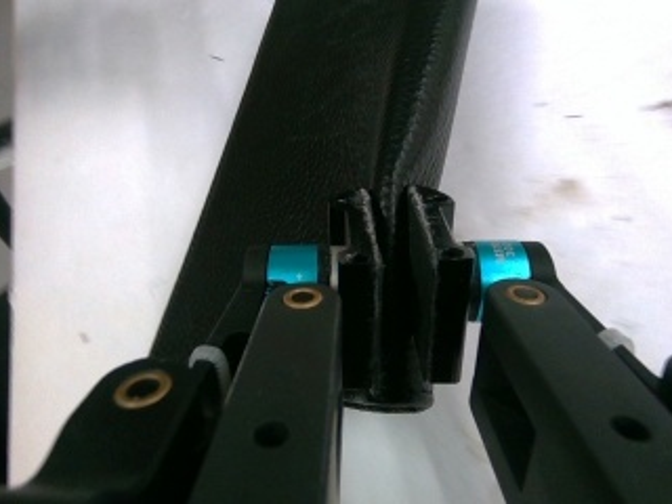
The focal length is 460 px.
is pixel (87, 127) further away than 4 inches from cam
Yes

Quick one: depth of pixel (353, 57)? Tell me briefly.
It's 6.0 inches away.

Give an estimate of the distance between pixel (492, 78) and pixel (74, 148). Tell me briefly.
I'd say 7.6 inches.

Where along the depth axis is pixel (515, 34), counting from the camera? Tell me briefly.
Its depth is about 7.5 inches.

Is pixel (421, 43) at less than 2 inches from the camera?
No

Depth-wise, which is further back, pixel (74, 148) or pixel (492, 78)? Tell me briefly.
It's pixel (74, 148).

